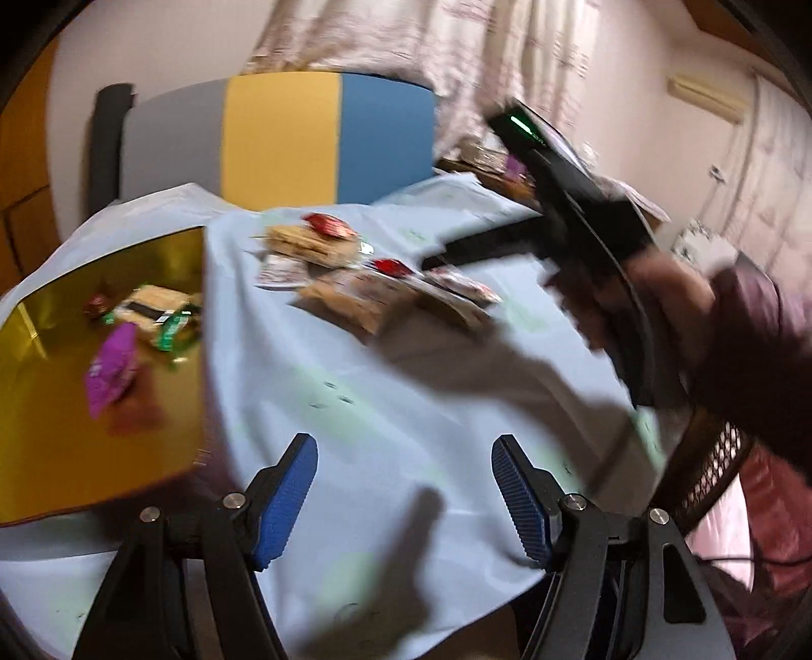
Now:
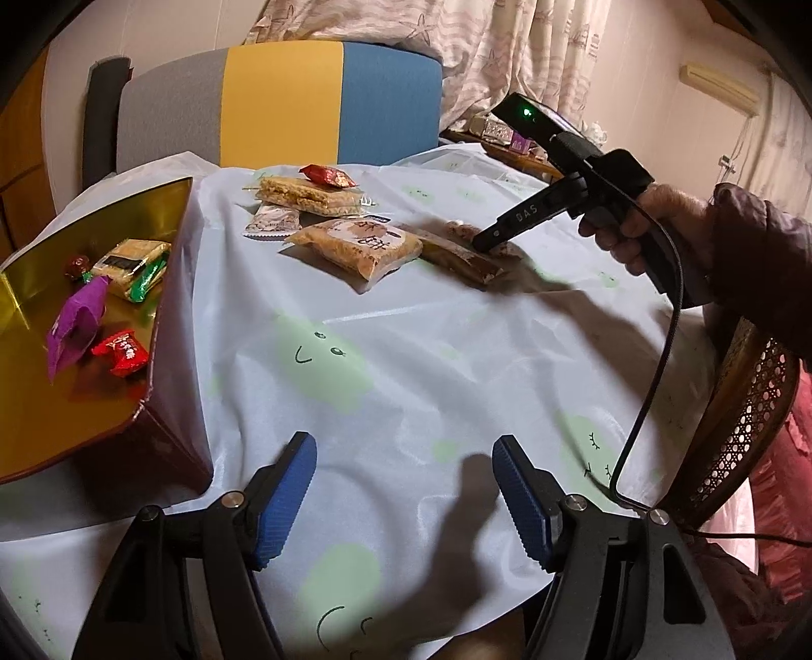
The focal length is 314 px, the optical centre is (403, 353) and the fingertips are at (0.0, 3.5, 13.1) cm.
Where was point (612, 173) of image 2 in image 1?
[602, 225]
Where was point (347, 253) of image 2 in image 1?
[351, 308]
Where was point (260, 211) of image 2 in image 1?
[269, 261]
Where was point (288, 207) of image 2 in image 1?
[294, 258]
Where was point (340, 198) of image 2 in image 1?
[341, 249]
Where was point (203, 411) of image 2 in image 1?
[233, 450]
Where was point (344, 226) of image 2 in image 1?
[347, 280]
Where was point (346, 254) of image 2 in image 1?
[350, 309]
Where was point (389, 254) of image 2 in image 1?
[388, 308]
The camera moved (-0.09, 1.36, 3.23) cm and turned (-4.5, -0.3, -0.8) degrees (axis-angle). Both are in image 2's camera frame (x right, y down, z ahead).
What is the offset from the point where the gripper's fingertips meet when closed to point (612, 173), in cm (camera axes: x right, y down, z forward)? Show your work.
In image 1: (602, 225)
Lens distortion: too large to triangulate
Depth by eye ~ 14.7 cm
Right of the camera ~ 13.8 cm
Down from the camera ~ -11.9 cm
Offset = (right, down, depth) - fingertips = (13.8, -11.9, 14.7) - (0.0, 3.5, 13.1) = (13.8, -15.4, 1.6) cm
Is that point where the fingertips would close? no
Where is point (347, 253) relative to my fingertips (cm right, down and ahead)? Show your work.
In image 1: (351, 308)
Lens distortion: too large to triangulate
Depth by eye ~ 20.1 cm
Right of the camera ~ -3.8 cm
Down from the camera ~ -6.8 cm
Offset = (right, down, depth) - fingertips = (-3.8, -6.8, 20.1) - (0.0, 3.5, 13.1) = (-3.8, -10.3, 7.0) cm
Is that point where the fingertips would close? no
